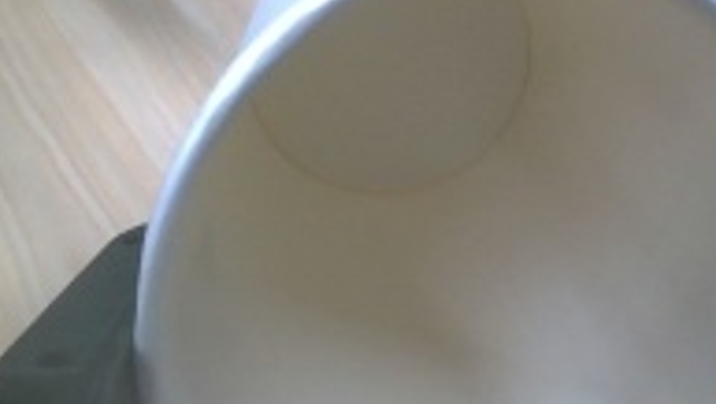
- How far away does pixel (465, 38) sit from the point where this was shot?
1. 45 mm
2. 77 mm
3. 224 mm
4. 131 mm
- 4
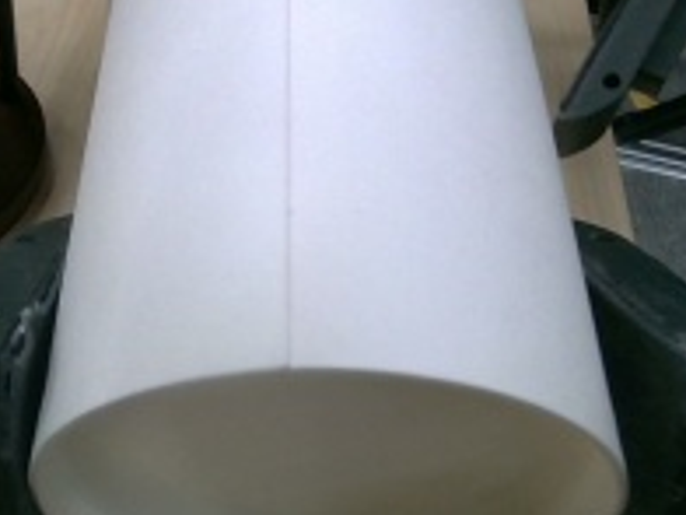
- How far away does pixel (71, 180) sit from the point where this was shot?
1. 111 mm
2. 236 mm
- 2
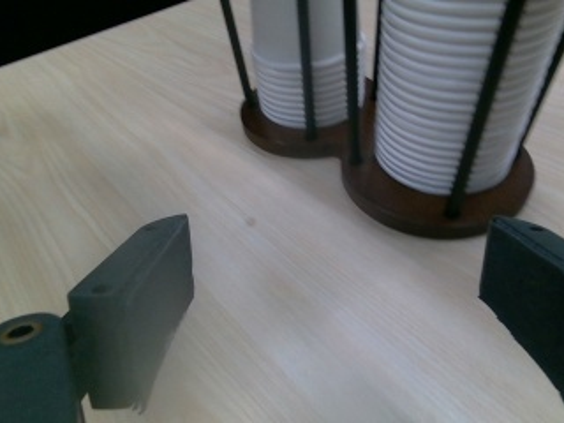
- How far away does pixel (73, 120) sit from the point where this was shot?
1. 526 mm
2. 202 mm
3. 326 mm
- 3
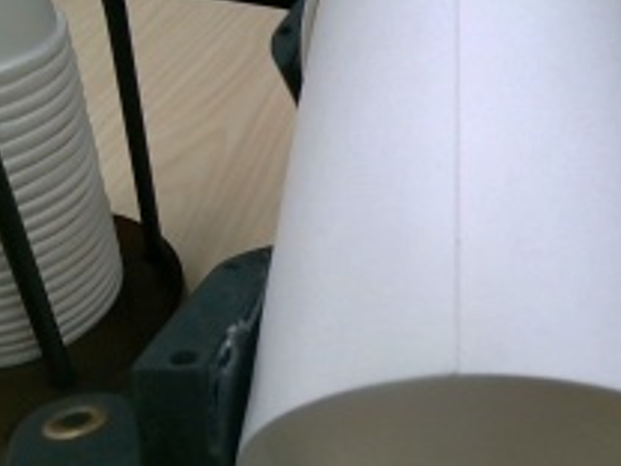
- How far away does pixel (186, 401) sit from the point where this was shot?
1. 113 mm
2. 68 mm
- 2
